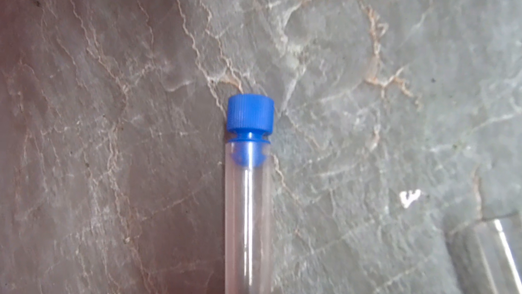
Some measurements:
Input: How much jaw opening does the blue stopper require? Report lengths in centimeters. Return JSON.
Output: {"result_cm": 1.6}
Input: The blue stopper — depth? Report lengths in centimeters. Return JSON.
Output: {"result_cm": 9.3}
